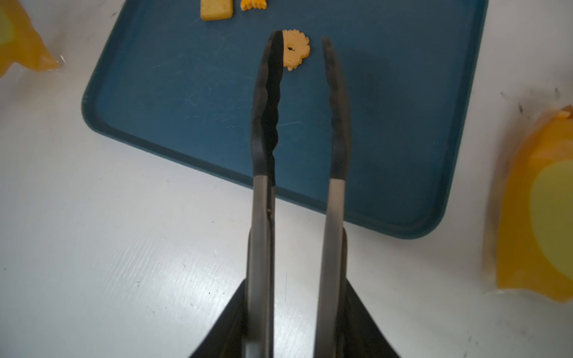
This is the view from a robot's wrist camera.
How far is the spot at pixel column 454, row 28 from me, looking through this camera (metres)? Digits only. 0.210
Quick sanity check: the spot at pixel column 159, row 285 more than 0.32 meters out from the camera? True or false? false
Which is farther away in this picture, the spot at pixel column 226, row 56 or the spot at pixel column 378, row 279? spot at pixel column 226, row 56
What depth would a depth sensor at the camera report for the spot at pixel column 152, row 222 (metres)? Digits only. 0.204
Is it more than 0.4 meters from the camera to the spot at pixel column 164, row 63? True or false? false
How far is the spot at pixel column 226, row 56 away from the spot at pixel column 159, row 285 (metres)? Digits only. 0.230
